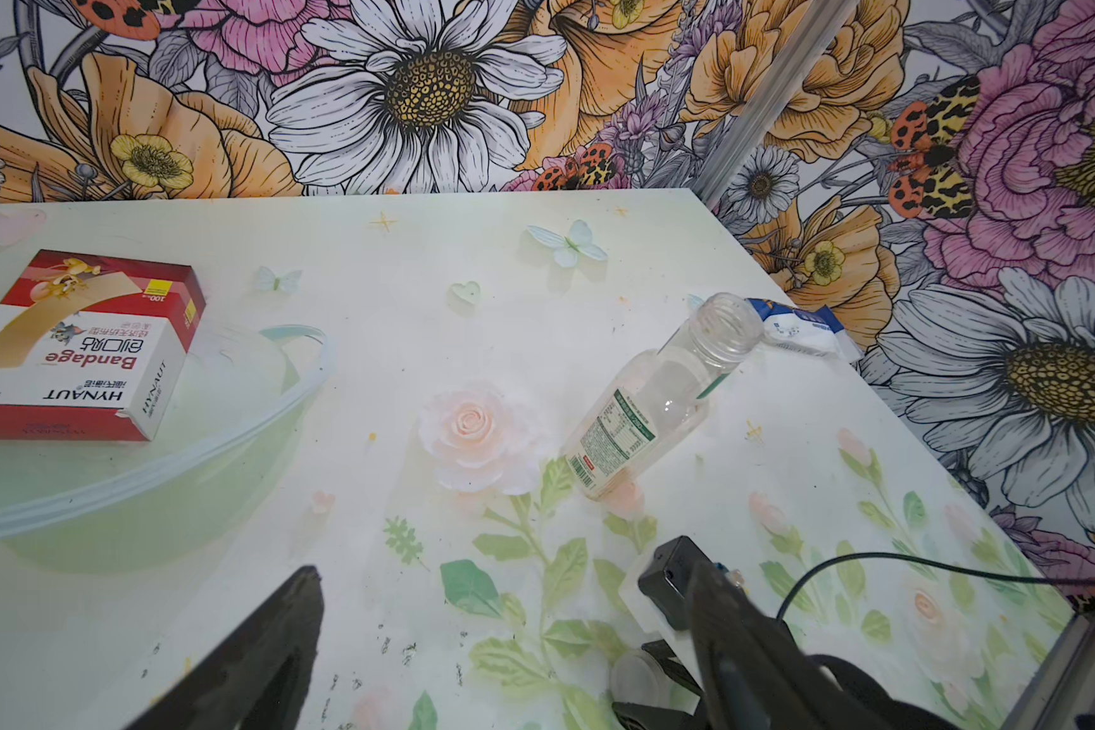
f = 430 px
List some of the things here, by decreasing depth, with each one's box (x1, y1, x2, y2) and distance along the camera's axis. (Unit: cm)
blue white packet: [748, 299, 863, 364]; 57.5 cm
clear plastic bottle: [563, 293, 763, 499]; 28.7 cm

